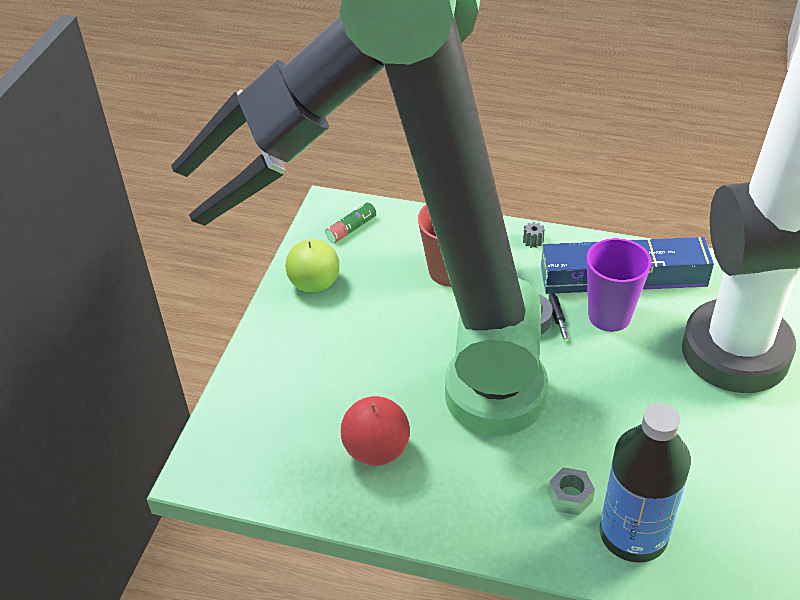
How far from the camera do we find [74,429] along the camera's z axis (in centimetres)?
146.5

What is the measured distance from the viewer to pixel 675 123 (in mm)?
2581

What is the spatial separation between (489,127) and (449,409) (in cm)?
161.2

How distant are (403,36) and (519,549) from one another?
496 millimetres

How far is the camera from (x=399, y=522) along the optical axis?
100.1cm

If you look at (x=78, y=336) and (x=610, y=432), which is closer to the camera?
(x=610, y=432)

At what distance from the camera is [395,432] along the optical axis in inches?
39.81

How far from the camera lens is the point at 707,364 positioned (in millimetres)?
1091

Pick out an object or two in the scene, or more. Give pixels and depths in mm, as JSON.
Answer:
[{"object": "battery", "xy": [350, 222], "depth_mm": 1284}, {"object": "box", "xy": [665, 272], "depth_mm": 1193}]

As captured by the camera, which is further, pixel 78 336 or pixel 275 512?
pixel 78 336

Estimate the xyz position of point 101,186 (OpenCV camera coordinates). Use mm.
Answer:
(-412, -157, 1421)

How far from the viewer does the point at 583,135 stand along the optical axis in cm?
255.8

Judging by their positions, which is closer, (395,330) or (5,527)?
(395,330)

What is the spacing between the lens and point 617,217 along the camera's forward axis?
2.34m

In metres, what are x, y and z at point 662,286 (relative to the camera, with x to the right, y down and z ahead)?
(0.308, -0.016, 1.209)

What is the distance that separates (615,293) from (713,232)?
0.13 metres

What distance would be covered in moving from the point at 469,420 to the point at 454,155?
1.076ft

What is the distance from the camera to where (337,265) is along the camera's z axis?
120.6 cm
